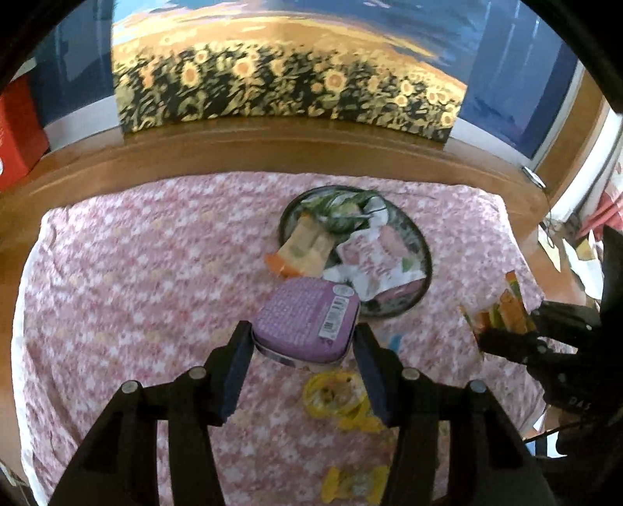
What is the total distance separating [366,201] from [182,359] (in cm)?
24.3

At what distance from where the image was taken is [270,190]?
272 millimetres

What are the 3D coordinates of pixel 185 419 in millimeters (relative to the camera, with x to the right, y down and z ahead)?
(-33, 44, 52)

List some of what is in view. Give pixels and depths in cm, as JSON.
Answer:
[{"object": "flat purple tin", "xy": [306, 325], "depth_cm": 10.6}, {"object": "pink floral tablecloth", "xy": [136, 280], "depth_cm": 19.8}, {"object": "sunflower painting", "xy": [284, 81], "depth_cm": 22.0}]

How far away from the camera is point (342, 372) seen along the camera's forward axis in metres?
0.173

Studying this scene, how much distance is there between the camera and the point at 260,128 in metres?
0.238

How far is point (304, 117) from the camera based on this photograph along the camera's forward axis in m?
0.265

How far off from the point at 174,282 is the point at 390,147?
0.305m

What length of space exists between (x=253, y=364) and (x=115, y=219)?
0.788ft

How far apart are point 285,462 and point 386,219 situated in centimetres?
25.8

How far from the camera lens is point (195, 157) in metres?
0.236

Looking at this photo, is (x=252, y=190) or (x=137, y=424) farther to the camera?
(x=252, y=190)

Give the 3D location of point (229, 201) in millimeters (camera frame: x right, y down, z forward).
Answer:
(-82, -73, 255)

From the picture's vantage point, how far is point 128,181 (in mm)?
231

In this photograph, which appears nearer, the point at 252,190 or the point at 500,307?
the point at 500,307

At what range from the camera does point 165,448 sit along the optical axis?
0.393ft

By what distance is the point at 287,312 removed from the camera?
11.5cm

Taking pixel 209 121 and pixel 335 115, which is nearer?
pixel 209 121
